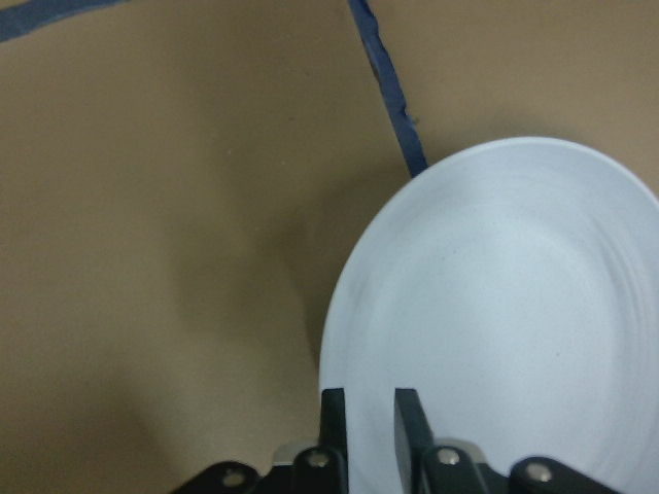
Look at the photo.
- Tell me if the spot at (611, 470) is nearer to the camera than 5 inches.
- Nope.
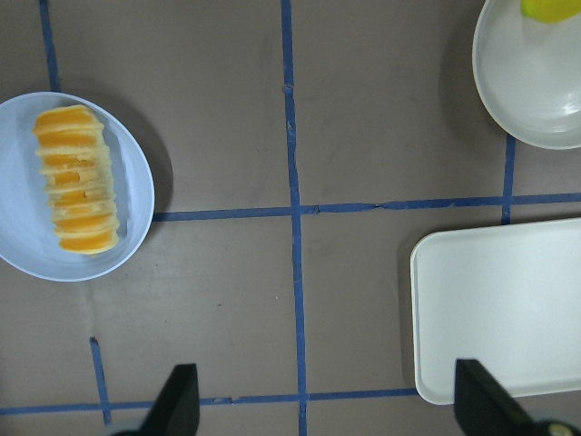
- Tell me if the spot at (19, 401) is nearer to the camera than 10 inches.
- Nope.
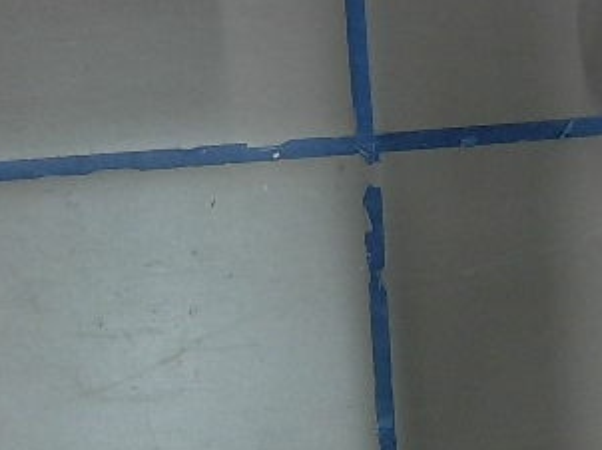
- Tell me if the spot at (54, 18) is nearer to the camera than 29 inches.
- Yep.
